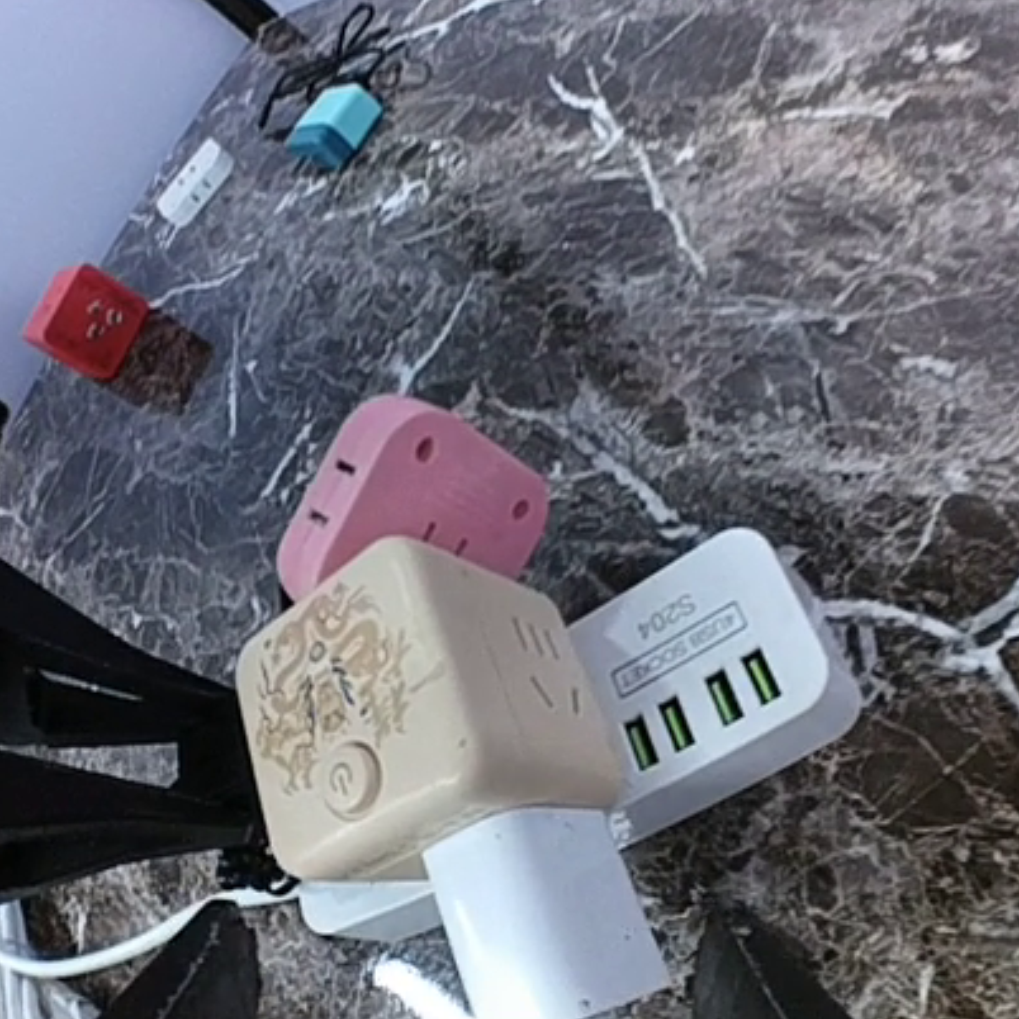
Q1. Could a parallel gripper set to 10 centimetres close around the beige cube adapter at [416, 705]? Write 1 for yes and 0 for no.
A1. 1

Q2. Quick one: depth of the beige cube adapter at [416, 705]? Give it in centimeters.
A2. Around 15.1 centimetres

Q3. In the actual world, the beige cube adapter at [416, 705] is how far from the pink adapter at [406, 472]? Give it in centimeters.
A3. Around 6.6 centimetres

